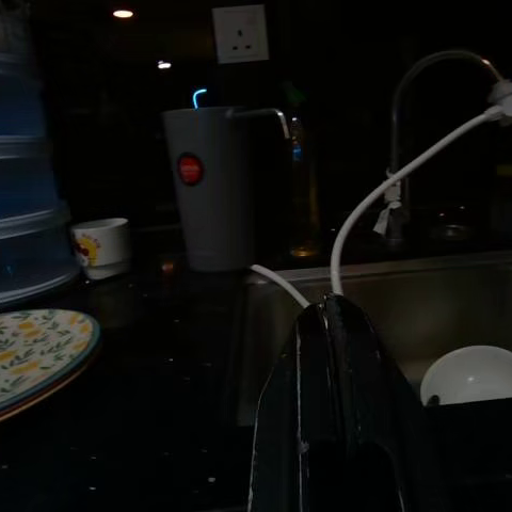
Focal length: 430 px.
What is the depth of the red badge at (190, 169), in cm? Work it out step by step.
Real span ≈ 4.1 cm
Endpoints: (190, 155), (190, 185)
Apparent span = 185 − 155 = 30 px
Depth = focal length × real span / apparent span = 430 × 4.1 / 30 = 58.8 cm
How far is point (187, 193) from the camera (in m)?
0.618
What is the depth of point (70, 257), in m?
0.709
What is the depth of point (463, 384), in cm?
61.4
